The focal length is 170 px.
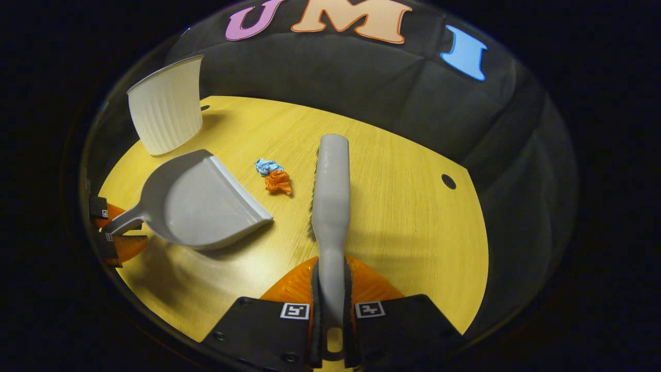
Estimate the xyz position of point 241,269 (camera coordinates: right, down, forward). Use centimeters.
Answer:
(-9.4, 8.5, 15.9)

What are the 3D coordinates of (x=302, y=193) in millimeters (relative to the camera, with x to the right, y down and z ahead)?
(-32, -14, 233)

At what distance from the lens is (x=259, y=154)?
259 mm

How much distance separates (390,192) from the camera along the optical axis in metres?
0.267

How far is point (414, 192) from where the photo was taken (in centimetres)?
28.1

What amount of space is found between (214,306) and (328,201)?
185mm

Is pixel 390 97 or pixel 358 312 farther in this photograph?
pixel 390 97

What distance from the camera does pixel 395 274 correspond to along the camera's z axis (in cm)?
18.6

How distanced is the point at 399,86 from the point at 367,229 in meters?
0.453

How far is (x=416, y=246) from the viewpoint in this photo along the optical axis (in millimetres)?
218

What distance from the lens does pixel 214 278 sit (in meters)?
0.143

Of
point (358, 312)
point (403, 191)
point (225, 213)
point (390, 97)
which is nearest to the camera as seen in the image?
point (358, 312)

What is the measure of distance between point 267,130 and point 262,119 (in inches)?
2.47

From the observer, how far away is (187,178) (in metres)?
0.210

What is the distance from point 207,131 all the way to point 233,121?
2.64 inches

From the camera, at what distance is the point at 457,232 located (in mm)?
249

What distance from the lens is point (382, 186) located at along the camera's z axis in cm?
27.2

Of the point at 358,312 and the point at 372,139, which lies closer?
the point at 358,312

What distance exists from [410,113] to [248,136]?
451 millimetres

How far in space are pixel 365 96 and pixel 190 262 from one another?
574 mm

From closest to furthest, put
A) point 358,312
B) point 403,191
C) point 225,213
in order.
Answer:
point 358,312 < point 225,213 < point 403,191

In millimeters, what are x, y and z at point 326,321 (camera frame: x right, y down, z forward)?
(0, 85, 81)

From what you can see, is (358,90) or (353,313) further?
(358,90)
